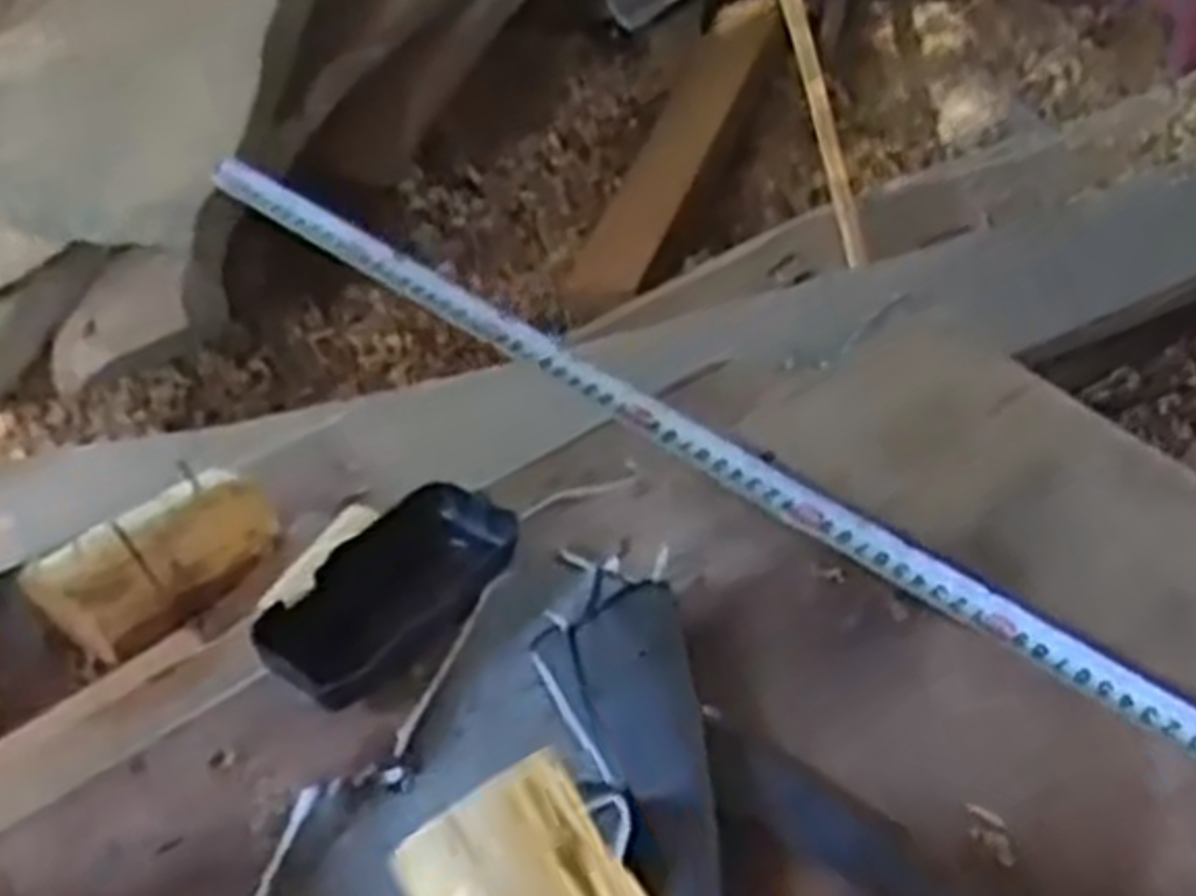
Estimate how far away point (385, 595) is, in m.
0.562
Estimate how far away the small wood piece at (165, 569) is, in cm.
70.2
